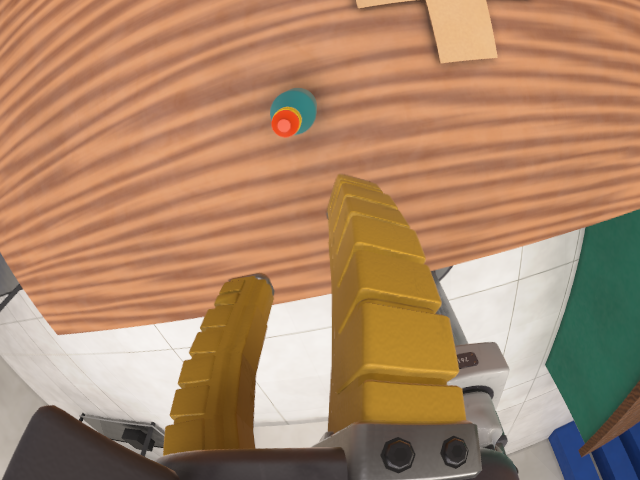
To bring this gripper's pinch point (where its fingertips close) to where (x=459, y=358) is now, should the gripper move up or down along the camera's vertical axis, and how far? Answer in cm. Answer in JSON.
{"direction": "down", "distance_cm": 20.1}

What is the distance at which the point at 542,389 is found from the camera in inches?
90.74

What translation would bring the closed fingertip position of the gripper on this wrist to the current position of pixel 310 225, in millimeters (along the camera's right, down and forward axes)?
(-18, -41, 387)

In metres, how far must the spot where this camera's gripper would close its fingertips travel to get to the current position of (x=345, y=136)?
0.358

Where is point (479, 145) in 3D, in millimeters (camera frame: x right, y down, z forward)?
(263, -156, 452)

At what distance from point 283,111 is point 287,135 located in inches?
0.92

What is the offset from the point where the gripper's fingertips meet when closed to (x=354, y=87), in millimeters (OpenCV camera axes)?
(48, -237, 274)

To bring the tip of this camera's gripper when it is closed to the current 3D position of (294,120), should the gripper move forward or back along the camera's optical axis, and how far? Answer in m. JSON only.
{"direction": "forward", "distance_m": 0.131}

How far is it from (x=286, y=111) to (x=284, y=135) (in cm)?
2.3

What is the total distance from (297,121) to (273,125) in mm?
23

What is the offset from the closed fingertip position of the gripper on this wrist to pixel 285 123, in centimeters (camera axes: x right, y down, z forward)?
(-3.3, -12.1, 12.5)

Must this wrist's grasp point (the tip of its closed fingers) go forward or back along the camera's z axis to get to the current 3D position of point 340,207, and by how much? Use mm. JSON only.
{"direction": "back", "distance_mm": 49}

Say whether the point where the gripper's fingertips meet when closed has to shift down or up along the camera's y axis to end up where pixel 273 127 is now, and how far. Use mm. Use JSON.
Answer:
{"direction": "up", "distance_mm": 121}

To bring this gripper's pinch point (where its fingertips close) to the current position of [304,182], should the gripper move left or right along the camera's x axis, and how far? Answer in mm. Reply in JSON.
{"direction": "left", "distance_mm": 27}

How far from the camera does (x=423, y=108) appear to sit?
1.400 feet

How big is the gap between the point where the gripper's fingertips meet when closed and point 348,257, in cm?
7.5

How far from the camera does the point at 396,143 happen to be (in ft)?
1.496

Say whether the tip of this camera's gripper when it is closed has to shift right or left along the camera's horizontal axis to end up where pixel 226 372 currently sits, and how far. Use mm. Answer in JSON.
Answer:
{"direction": "left", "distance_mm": 34}

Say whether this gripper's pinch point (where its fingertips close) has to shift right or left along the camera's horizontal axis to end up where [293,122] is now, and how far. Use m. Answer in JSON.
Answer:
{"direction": "left", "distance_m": 0.027}

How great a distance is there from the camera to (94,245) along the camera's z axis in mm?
548
